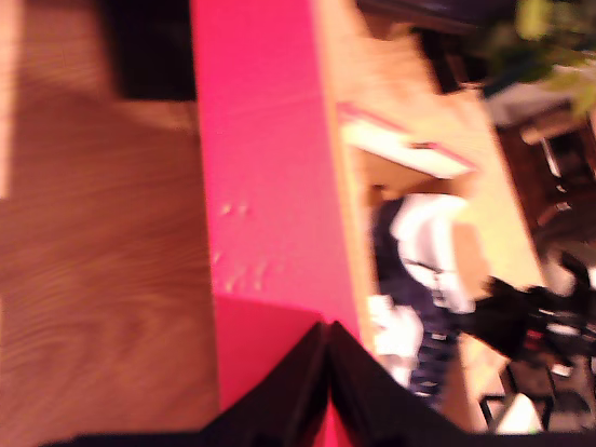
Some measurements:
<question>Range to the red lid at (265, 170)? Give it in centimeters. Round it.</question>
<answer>14</answer>
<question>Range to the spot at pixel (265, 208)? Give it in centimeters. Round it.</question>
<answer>14</answer>
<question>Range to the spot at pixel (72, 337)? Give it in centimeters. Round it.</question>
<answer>31</answer>
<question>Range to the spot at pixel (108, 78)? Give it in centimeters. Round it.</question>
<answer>36</answer>
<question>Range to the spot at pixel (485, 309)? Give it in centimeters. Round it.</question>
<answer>49</answer>
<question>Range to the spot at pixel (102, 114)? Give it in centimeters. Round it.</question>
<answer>35</answer>
